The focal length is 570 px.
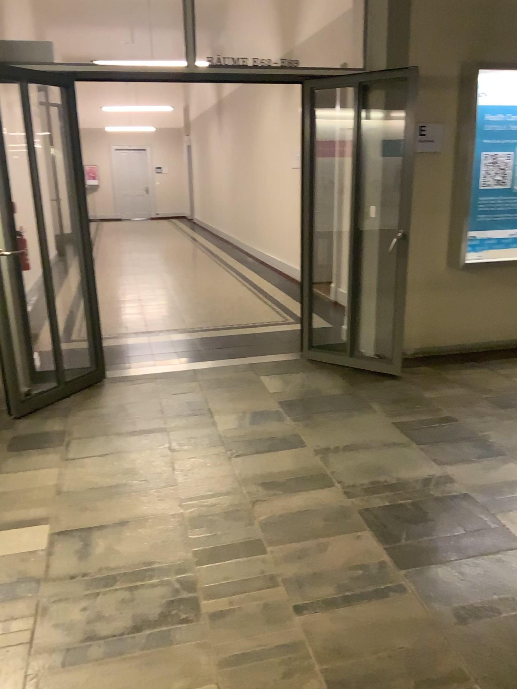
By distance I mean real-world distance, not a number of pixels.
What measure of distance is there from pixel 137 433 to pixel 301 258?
187cm

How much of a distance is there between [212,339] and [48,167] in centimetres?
187

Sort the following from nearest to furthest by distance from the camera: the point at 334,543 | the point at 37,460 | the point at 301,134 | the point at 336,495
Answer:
the point at 334,543 < the point at 336,495 < the point at 37,460 < the point at 301,134

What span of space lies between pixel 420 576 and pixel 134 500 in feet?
4.31

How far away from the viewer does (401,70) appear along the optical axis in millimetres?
3877

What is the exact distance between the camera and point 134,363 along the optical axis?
4.47m

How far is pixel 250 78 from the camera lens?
4.20 metres

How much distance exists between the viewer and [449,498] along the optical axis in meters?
2.69

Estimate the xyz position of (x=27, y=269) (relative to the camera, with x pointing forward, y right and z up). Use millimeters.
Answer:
(4090, -1642, 483)

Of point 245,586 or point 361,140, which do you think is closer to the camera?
point 245,586

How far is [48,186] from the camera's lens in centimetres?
406

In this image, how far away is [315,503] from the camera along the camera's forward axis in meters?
2.67

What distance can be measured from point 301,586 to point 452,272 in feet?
10.6

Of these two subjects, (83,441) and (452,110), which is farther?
(452,110)

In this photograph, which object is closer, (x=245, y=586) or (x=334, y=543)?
(x=245, y=586)

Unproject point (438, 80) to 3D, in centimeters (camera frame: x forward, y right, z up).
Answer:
(423, 134, 189)

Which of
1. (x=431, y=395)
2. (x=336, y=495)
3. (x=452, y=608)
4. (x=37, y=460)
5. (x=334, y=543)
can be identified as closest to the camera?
(x=452, y=608)

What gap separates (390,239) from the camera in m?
4.46

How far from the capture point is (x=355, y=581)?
7.06ft

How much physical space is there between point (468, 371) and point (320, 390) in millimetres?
1242

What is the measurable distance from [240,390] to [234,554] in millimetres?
1737

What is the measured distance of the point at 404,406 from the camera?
3738mm

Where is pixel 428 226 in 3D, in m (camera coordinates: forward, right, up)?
(4.52, 1.35, 0.87)
